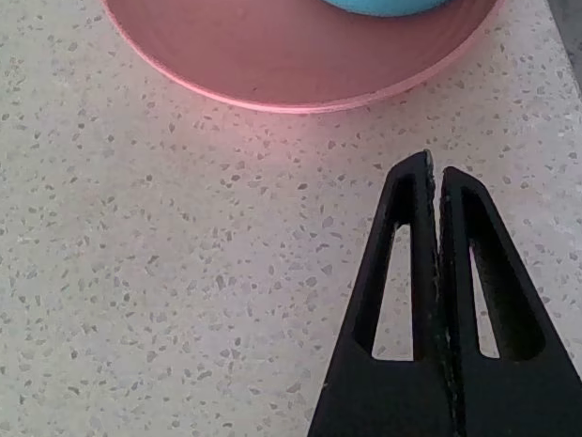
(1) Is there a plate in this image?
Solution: Yes
